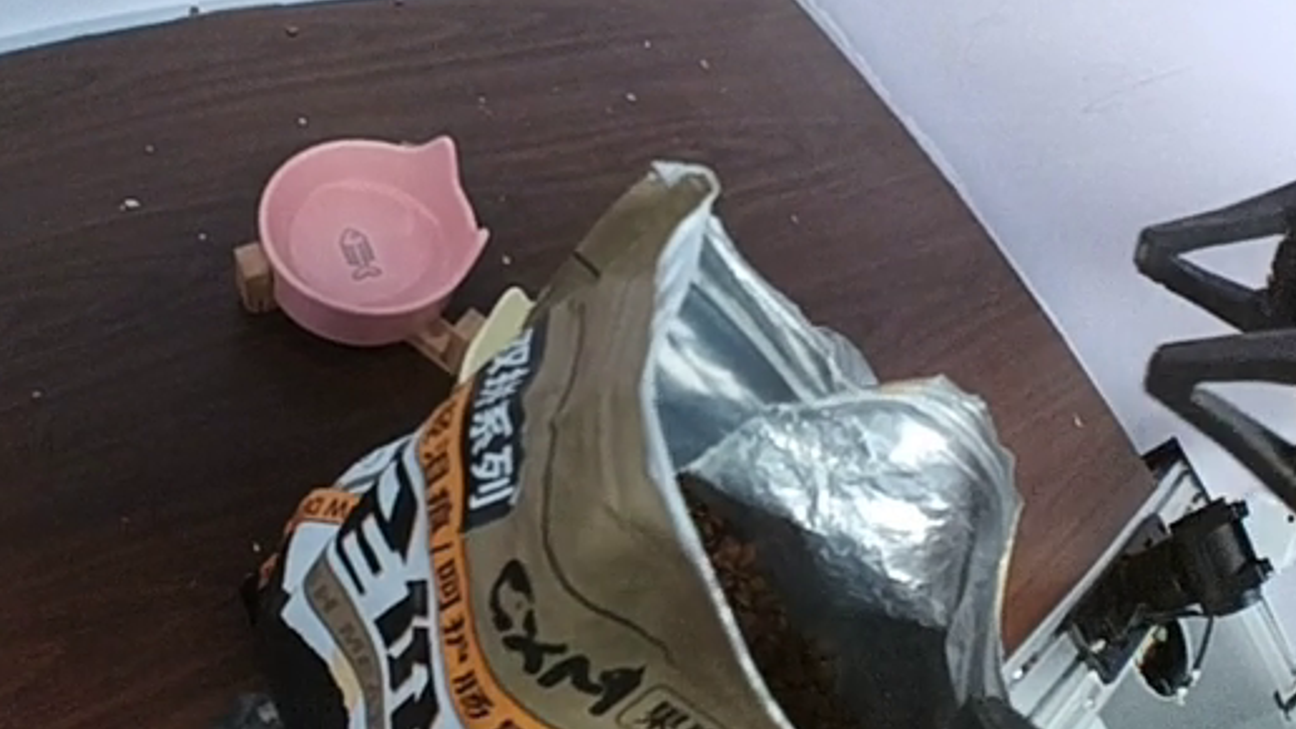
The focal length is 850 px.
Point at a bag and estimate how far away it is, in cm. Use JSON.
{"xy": [521, 692], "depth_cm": 16.0}
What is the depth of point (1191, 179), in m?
0.672
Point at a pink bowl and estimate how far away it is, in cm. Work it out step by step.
Pixel: (370, 230)
Opposite edges: (272, 266), (474, 212)
Apparent size = √((474 - 272)² + (266 - 212)²) = 209 px
Real size ≈ 12.4 cm
Distance = focal length · real size / apparent size = 850 · 12.4 / 209 = 50.4 cm
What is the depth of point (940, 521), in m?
0.191
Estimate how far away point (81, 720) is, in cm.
31.5
